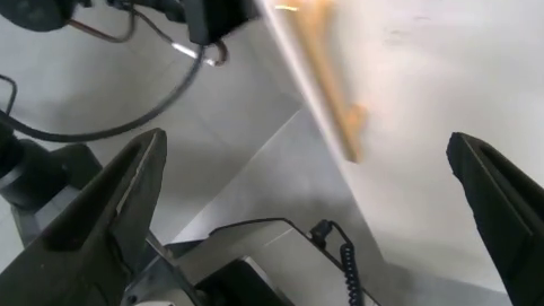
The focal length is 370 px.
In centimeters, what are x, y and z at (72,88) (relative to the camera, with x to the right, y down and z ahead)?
(-34.7, -11.2, 65.1)

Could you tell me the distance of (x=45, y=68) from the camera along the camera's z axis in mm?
609

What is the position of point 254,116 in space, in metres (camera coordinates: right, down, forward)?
(-0.044, -0.094, 0.967)

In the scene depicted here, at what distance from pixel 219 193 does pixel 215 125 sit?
212 mm

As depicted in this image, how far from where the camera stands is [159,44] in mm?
719

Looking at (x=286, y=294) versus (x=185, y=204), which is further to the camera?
(x=185, y=204)

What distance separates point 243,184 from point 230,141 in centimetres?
12.4

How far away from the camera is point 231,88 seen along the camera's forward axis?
876 mm

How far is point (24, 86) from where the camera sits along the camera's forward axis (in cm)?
60.3

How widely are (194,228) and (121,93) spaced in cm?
43.5

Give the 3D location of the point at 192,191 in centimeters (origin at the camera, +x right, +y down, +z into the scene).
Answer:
(-20.6, 10.0, 96.9)

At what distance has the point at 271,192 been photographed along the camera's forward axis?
0.953 metres

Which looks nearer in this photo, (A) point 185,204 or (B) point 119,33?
(B) point 119,33

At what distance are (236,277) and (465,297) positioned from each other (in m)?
0.427

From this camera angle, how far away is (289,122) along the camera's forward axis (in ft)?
3.375

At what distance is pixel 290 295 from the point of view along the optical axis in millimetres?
571

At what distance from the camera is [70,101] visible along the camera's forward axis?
0.659 m

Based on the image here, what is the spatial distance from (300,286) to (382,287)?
250 millimetres

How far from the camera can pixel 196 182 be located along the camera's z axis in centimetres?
96.1

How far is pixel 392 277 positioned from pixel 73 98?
0.694 meters

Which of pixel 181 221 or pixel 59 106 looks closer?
pixel 59 106
